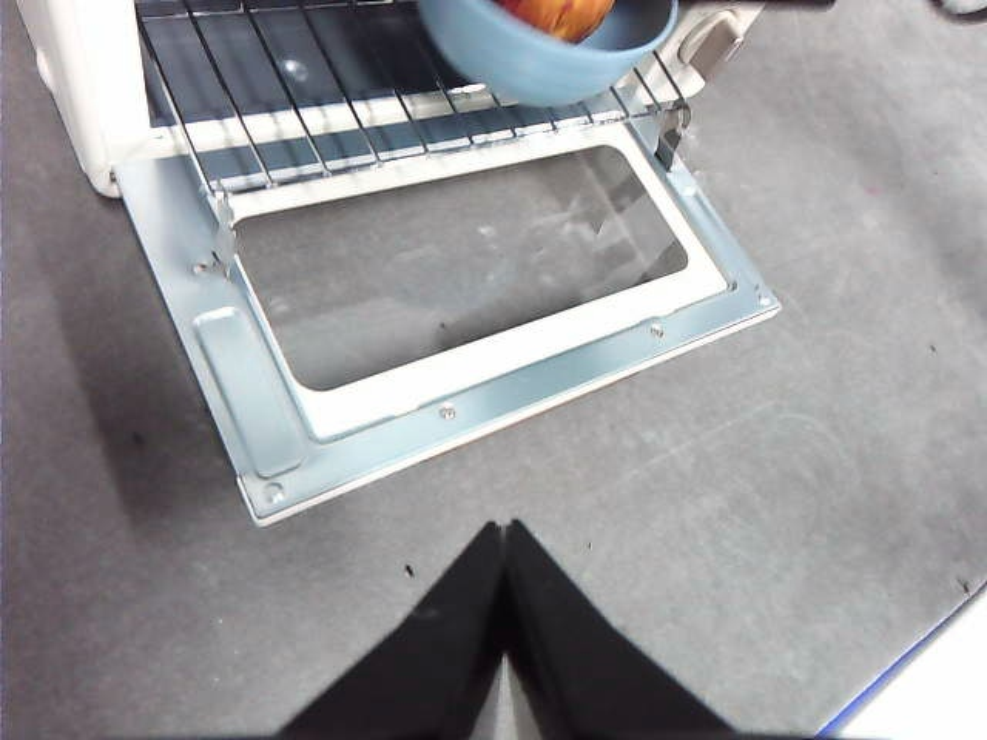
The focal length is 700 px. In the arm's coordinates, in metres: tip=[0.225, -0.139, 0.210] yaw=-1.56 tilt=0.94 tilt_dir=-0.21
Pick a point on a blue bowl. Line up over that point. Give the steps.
Blue bowl: at (526, 65)
Where the gripper would land: (369, 690)
Error right in the picture ≈ 0.029 m
Error up in the picture ≈ 0.234 m
Picture right, in the arm's axes = (cos(yaw), sin(yaw)) = (cos(-1.56), sin(-1.56)) = (0.011, -1.000)
Picture up, in the arm's axes = (-sin(yaw), cos(yaw)) = (1.000, 0.011)
Move = error right · picture right + error up · picture up = 0.029 · (0.011, -1.000) + 0.234 · (1.000, 0.011) = (0.234, -0.026) m
Goal = tip + move = (0.225, -0.139) + (0.234, -0.026) = (0.459, -0.165) m
Distance to move = √(0.234² + (-0.026)²) = 0.235 m
Already lined up (within 0.02 m)? 0.235 ≥ 0.02, so no
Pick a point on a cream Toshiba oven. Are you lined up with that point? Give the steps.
Cream Toshiba oven: at (403, 258)
Where the gripper would land: (369, 690)
Error right in the picture ≈ -0.006 m (measured in the arm's xy plane; from this camera angle, the point appears right of the landing spot)
Error up in the picture ≈ 0.210 m
Picture right, in the arm's axes = (cos(yaw), sin(yaw)) = (cos(-1.56), sin(-1.56)) = (0.011, -1.000)
Picture up, in the arm's axes = (-sin(yaw), cos(yaw)) = (1.000, 0.011)
Move = error right · picture right + error up · picture up = -0.006 · (0.011, -1.000) + 0.210 · (1.000, 0.011) = (0.210, 0.008) m
Goal = tip + move = (0.225, -0.139) + (0.210, 0.008) = (0.435, -0.131) m
Distance to move = √(0.210² + 0.008²) = 0.210 m
Lined up (within 0.02 m)? 0.210 ≥ 0.02, so no
